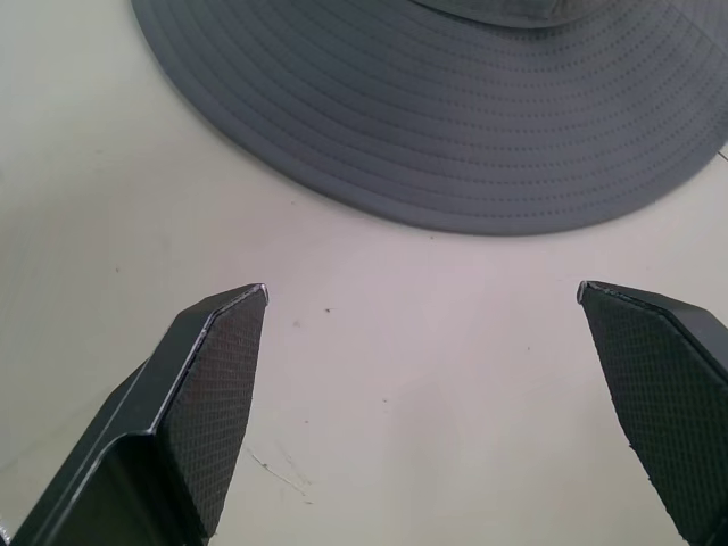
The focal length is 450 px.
Judge whether pixel (631, 412) lies more than 5 inches away from the camera. Yes or no?
Answer: No
Estimate the camera's range to pixel (201, 489).
Answer: 2.6 inches
What's the camera's distance to pixel (182, 415)?
Answer: 2.4 inches
